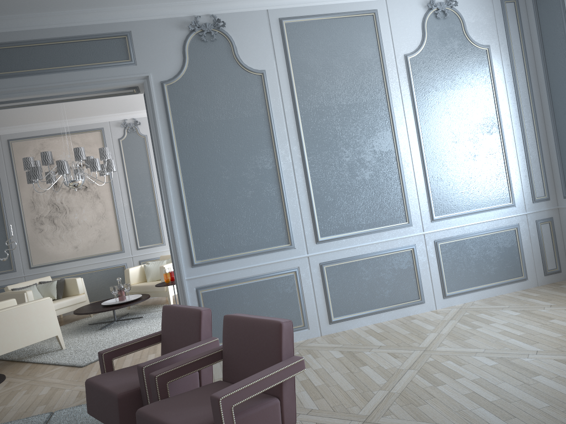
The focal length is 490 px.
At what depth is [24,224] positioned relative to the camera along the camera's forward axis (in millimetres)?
6868

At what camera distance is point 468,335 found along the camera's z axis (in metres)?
3.40

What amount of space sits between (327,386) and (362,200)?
5.37 feet

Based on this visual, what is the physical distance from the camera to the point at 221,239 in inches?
150

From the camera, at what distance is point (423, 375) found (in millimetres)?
2849

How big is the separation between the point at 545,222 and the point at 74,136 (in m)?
6.07

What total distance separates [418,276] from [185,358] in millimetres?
2302

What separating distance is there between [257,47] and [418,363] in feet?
8.56

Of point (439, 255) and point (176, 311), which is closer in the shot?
point (176, 311)

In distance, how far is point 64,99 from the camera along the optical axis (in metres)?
3.81

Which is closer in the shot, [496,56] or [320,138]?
[320,138]

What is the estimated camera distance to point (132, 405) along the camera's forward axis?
236 cm

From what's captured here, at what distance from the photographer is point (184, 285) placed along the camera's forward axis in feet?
12.3

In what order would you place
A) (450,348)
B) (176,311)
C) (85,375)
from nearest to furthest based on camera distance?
(176,311), (450,348), (85,375)

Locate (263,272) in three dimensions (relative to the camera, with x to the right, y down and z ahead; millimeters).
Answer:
(-151, 546, 3871)

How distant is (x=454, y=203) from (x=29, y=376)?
394 cm

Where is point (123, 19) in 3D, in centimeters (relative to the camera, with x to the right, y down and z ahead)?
(-120, -138, 369)

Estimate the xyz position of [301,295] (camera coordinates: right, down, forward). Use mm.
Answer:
(148, 739, 3926)

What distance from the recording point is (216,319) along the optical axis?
379 cm

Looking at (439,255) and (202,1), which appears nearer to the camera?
(202,1)

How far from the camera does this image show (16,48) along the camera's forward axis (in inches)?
139

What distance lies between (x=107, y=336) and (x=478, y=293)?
3715 mm

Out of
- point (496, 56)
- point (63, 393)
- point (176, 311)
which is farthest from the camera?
point (496, 56)
